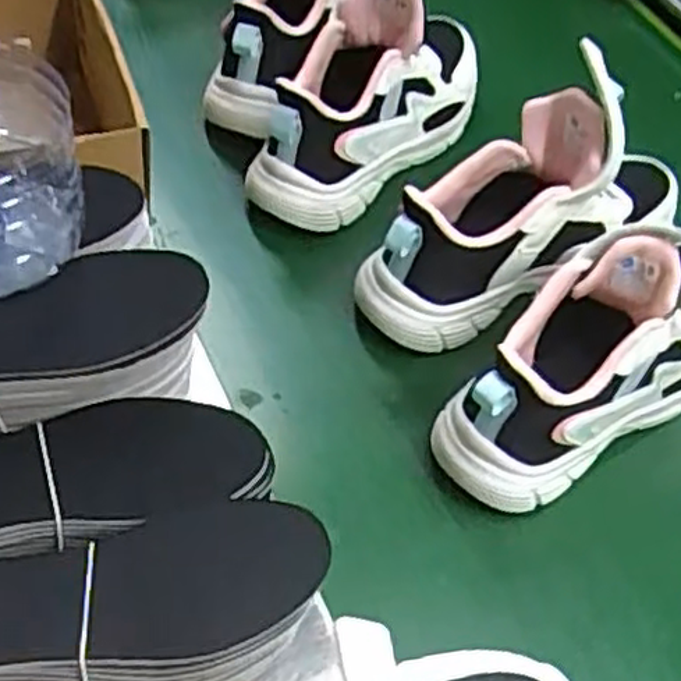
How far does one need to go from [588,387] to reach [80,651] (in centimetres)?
30.2

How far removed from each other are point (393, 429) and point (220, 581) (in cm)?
19.0

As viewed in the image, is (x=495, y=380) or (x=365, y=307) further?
(x=365, y=307)

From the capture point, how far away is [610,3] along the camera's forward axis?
37.27 inches

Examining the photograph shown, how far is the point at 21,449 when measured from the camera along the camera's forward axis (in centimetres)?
48.4

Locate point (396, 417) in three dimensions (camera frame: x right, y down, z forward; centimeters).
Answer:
(3.6, 5.0, 60.3)

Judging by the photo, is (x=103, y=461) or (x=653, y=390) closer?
(x=103, y=461)

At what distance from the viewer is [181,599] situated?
0.432m

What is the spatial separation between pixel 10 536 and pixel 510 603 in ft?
0.908

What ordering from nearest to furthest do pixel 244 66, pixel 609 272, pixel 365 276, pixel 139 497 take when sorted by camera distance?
1. pixel 139 497
2. pixel 609 272
3. pixel 365 276
4. pixel 244 66

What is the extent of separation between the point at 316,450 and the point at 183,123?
0.346m

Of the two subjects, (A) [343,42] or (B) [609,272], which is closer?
(B) [609,272]

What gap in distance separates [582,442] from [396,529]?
12.2cm

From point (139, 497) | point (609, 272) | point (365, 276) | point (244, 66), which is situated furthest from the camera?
point (244, 66)

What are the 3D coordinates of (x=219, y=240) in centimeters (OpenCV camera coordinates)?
(-9.3, -7.6, 71.9)

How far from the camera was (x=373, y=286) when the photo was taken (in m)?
0.629

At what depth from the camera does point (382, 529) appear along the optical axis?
1.840 ft

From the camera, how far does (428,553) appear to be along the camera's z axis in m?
0.555

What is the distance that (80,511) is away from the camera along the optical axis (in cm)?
45.9

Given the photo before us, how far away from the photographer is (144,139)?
57.9cm

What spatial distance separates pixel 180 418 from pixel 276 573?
10.8 centimetres

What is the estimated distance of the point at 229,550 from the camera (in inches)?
17.75

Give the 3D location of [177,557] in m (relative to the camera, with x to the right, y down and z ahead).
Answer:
(-0.079, 0.105, 0.450)
